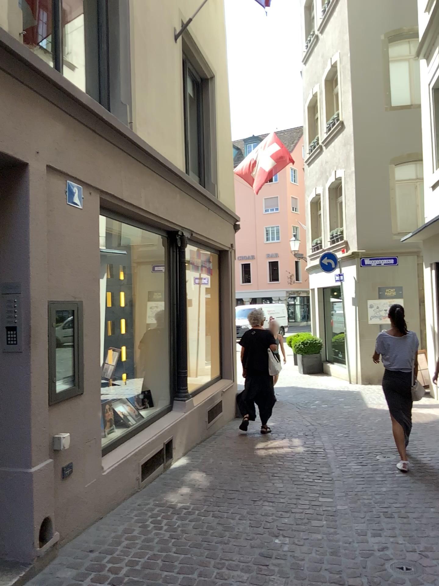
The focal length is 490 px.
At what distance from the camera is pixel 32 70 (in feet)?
9.18

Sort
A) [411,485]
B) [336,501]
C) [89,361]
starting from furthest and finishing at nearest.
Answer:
[411,485]
[336,501]
[89,361]

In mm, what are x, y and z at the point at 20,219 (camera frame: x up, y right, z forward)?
(419, -1171, 2850)

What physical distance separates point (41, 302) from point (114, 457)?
1.57 m

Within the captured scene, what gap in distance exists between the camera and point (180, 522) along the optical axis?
3.49m

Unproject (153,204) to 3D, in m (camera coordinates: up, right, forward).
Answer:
(0.82, -0.63, 4.56)

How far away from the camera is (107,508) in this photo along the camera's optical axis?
12.2ft

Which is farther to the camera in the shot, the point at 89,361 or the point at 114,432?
the point at 114,432

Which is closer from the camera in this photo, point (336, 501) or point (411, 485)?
point (336, 501)

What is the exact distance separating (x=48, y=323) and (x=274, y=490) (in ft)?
8.13

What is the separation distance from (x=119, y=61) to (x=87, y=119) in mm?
1220

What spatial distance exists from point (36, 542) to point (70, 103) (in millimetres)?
2693

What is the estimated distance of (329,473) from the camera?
15.2 ft

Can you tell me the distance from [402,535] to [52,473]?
7.62 feet

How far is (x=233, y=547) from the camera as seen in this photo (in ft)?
10.2

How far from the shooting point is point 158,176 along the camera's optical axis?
15.4 ft

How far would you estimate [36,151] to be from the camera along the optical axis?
114 inches

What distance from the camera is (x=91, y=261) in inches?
142

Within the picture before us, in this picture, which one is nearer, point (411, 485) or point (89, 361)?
point (89, 361)

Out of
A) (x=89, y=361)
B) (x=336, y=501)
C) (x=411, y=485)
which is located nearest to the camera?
(x=89, y=361)

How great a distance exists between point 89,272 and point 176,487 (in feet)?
6.70

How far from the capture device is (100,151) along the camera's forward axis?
3674 millimetres

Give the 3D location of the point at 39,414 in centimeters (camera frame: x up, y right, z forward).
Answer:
(-73, -107, 287)
